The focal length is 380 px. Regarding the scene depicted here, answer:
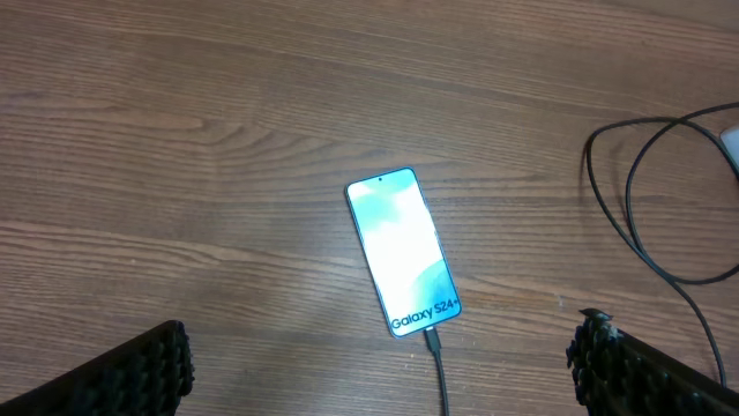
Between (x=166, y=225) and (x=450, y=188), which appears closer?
(x=166, y=225)

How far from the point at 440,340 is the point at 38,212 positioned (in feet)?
1.281

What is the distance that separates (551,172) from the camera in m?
0.426

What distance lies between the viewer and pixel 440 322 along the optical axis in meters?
0.373

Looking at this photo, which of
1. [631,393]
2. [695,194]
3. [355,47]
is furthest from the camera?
[695,194]

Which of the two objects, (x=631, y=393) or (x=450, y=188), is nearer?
(x=631, y=393)

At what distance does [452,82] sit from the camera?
42.8cm

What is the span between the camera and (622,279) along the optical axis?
1.361 ft

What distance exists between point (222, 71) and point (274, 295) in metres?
0.235

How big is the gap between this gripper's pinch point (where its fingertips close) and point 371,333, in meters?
0.279

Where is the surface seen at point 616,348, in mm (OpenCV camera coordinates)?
(53, 30, 80)

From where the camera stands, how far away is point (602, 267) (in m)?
0.414

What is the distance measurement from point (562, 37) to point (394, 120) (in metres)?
0.253

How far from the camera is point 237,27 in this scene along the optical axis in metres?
0.399

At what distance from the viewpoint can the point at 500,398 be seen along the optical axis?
36.8 centimetres

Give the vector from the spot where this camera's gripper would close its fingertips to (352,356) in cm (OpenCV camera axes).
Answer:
(-1.6, 10.6, 25.8)

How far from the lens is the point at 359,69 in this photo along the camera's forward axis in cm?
41.2

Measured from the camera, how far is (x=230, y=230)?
357mm

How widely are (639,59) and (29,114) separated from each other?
687mm

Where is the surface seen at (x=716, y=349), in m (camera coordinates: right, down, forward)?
(0.373, 0.152, 0.401)

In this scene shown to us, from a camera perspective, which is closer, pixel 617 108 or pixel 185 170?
pixel 185 170

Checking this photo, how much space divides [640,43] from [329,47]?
0.406 m

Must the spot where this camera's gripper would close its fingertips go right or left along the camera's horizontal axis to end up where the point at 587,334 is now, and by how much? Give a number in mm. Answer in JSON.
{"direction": "right", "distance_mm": 53}

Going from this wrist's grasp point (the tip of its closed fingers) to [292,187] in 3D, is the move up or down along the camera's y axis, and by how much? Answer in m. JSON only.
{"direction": "up", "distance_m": 0.055}

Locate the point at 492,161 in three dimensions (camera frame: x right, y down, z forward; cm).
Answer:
(13.6, -5.3, 41.7)

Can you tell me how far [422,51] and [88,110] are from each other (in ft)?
1.146

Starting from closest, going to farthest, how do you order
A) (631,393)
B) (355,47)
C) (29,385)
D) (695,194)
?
(631,393)
(29,385)
(355,47)
(695,194)
